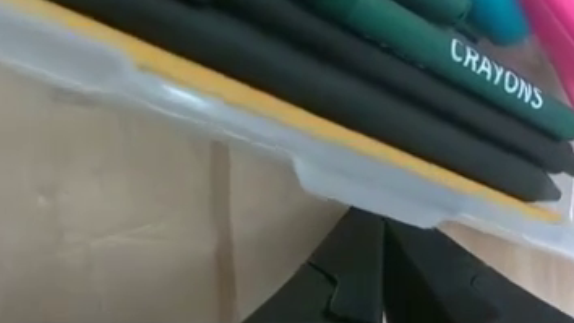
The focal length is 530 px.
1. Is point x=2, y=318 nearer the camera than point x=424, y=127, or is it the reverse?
Point x=2, y=318.
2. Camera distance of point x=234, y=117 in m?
0.089 metres.
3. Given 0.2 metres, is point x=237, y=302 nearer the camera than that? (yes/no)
Yes.
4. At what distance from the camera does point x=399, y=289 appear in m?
0.083 metres.
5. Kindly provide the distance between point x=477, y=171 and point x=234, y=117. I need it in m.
0.051 metres.
